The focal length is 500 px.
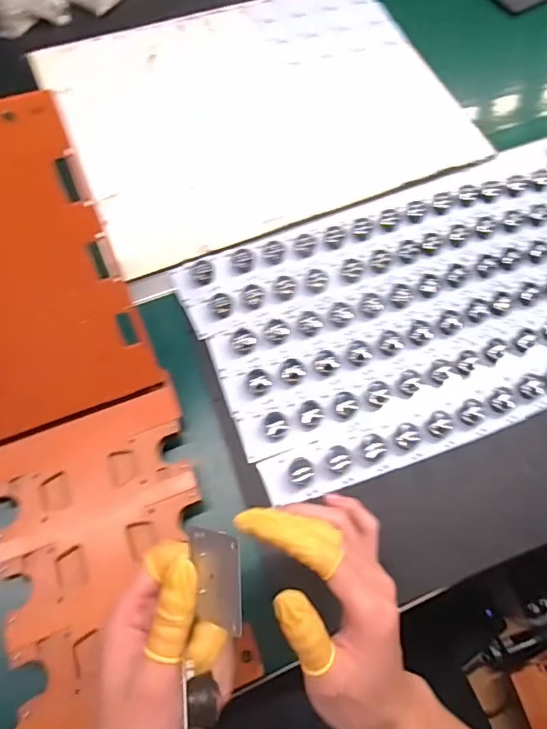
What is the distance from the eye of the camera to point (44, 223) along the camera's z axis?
0.349 meters

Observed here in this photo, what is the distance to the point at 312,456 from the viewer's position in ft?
1.489

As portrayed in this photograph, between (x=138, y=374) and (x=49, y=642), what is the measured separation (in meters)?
0.203

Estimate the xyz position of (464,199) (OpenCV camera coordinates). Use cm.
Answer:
(21.6, -18.7, 55.7)

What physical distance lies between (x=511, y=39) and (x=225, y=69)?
0.455m

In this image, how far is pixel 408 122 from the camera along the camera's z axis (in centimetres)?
61.3

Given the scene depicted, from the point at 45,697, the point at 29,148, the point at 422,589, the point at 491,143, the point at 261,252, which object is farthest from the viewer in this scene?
the point at 491,143

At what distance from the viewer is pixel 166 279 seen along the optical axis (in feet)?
1.681

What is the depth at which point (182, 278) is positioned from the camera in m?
0.513

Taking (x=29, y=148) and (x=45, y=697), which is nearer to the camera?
(x=29, y=148)

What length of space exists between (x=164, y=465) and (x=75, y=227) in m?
0.202

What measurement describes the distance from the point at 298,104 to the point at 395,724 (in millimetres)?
622

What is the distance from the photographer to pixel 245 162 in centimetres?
58.5

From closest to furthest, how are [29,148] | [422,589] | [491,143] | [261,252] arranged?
[29,148] → [422,589] → [261,252] → [491,143]

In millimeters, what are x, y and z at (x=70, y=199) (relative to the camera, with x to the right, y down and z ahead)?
(-145, -117, 349)

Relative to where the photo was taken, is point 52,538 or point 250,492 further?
point 250,492

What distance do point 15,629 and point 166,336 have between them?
0.875 feet

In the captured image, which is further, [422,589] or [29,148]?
[422,589]

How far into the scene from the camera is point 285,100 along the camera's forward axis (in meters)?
0.615

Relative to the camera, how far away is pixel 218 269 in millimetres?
517

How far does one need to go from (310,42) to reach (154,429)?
553 mm

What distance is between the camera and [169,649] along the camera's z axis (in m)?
0.259

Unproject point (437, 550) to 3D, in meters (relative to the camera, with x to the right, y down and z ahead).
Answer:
(0.141, 0.159, 0.441)
